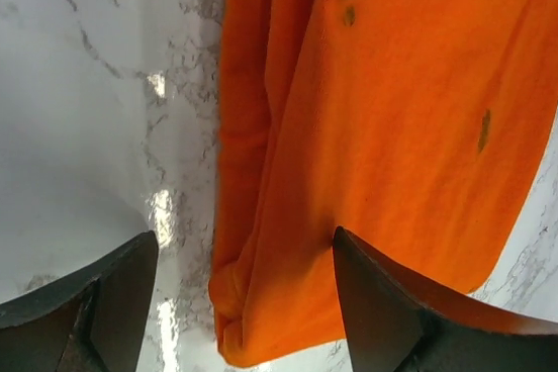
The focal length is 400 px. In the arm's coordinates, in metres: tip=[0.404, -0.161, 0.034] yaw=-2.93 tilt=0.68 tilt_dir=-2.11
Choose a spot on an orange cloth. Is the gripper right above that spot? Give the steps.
Orange cloth: at (393, 73)
Where the gripper would land: (242, 240)
Offset right in the picture: about 0.054 m
Offset up in the picture: about 0.059 m
Picture right, in the arm's axes = (cos(yaw), sin(yaw)) = (cos(-2.93), sin(-2.93)) = (-0.978, -0.210)
Picture up, in the arm's axes = (-sin(yaw), cos(yaw)) = (0.210, -0.978)
Move = offset right * picture right + offset up * picture up = 0.054 * (-0.978, -0.210) + 0.059 * (0.210, -0.978) = (-0.040, -0.069) m
Target = tip + move = (0.404, -0.161) + (-0.040, -0.069) = (0.364, -0.230) m
Length of the move = sqrt((-0.040)^2 + (-0.069)^2) = 0.080 m
Lined up (within 0.02 m)? 0.080 >= 0.02, so no
